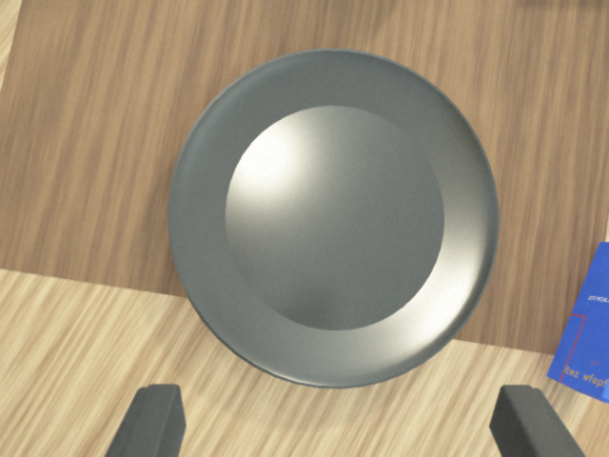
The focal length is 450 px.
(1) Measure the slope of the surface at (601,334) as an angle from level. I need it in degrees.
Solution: 90
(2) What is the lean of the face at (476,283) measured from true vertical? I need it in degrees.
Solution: 65
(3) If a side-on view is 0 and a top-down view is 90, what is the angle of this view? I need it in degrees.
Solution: 80
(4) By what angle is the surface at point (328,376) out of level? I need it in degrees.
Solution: 24
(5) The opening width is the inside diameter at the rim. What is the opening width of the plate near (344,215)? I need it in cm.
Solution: 17.3
